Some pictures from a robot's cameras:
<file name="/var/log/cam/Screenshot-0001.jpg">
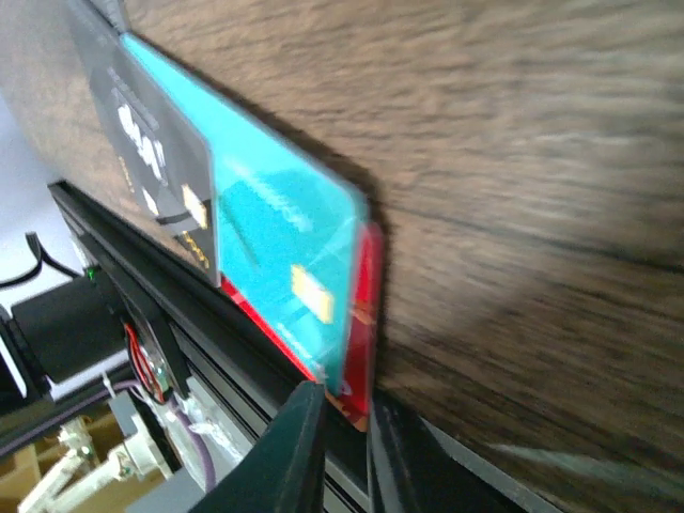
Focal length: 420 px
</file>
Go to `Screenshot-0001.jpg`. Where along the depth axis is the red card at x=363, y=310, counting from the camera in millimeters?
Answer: 69
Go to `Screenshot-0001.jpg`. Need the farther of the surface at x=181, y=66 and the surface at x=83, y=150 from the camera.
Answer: surface at x=83, y=150
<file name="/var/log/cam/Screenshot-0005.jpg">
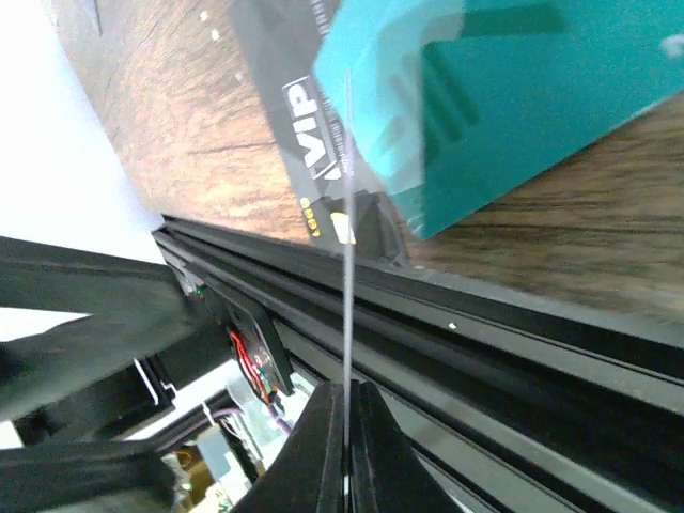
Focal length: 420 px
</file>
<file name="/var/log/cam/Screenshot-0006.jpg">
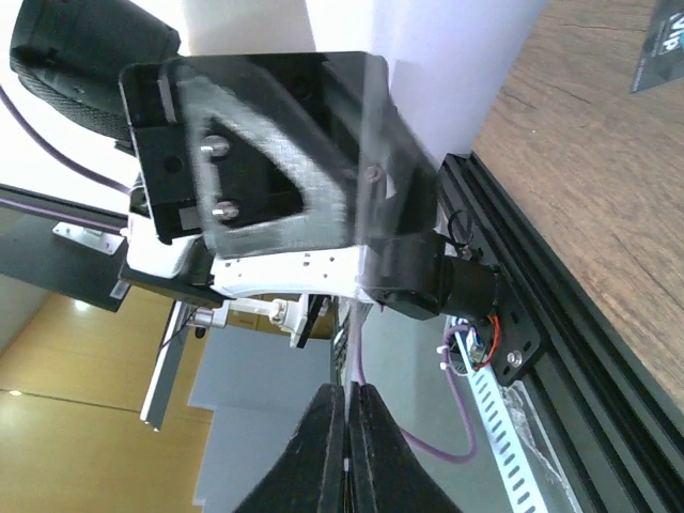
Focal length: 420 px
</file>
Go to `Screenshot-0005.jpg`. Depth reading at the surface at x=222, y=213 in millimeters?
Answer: 250
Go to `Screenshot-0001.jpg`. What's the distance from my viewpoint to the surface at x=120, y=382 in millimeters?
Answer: 631
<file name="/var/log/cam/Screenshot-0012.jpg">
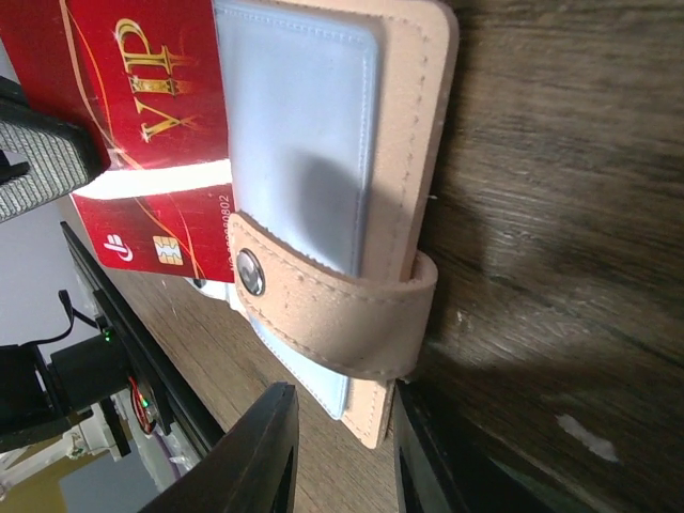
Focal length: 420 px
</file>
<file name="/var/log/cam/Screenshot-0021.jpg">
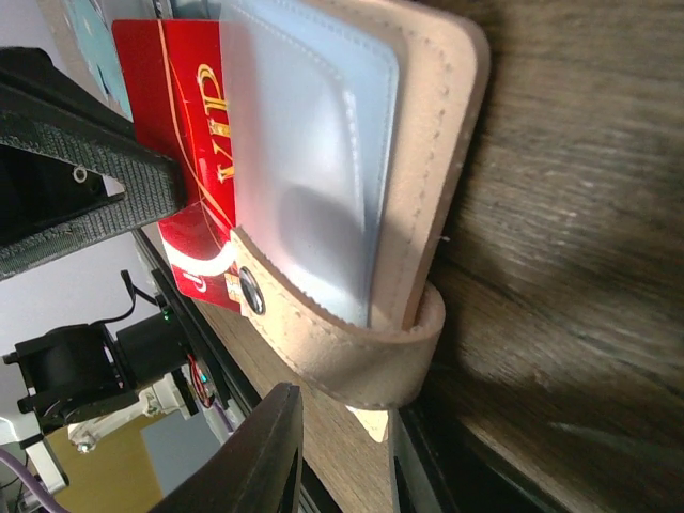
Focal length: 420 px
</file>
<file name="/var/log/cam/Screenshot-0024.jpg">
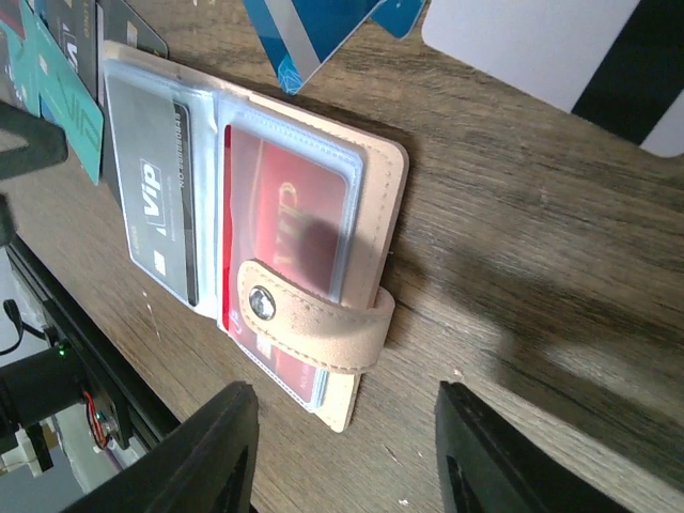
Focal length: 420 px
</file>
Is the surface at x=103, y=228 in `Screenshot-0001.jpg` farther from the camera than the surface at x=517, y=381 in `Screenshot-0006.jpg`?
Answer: No.
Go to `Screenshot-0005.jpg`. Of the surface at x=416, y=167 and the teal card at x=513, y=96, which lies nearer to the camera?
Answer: teal card at x=513, y=96
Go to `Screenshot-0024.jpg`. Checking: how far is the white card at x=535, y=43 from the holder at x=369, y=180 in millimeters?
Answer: 45
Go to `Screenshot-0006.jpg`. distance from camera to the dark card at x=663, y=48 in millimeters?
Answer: 325
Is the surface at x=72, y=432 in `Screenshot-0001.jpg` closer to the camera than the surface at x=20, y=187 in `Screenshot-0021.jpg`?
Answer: No.
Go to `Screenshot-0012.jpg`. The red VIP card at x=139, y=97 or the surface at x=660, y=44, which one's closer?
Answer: surface at x=660, y=44
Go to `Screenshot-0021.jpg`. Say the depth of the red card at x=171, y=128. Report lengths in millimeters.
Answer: 110
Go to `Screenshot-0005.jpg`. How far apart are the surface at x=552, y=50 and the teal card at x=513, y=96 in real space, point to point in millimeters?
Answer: 9
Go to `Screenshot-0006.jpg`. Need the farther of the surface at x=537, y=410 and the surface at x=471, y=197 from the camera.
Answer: surface at x=471, y=197
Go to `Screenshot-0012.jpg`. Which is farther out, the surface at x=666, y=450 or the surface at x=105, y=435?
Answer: surface at x=105, y=435
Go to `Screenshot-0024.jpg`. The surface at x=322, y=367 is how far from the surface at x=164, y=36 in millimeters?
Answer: 136
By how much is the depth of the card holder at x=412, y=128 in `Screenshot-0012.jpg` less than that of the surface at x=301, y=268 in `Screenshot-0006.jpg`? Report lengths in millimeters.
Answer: 375
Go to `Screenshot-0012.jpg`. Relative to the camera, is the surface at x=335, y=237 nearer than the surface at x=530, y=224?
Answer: No.
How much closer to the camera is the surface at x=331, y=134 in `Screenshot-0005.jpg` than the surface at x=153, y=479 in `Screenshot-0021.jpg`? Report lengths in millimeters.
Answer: 3355
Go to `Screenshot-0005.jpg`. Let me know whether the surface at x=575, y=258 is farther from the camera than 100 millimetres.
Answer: No.
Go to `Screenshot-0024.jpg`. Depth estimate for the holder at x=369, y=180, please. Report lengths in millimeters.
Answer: 103
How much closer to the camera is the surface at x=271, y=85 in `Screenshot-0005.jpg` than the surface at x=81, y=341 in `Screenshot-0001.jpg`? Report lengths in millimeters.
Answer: 140
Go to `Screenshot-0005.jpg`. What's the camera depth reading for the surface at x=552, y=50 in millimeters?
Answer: 62
